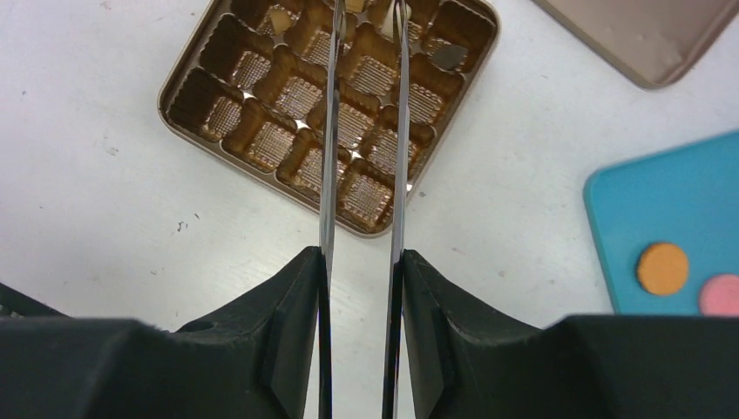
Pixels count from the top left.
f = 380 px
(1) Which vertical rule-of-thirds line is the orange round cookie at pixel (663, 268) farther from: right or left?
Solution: left
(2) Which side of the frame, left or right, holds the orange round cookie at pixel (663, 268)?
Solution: right
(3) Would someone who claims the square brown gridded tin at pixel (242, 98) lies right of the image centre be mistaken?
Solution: yes
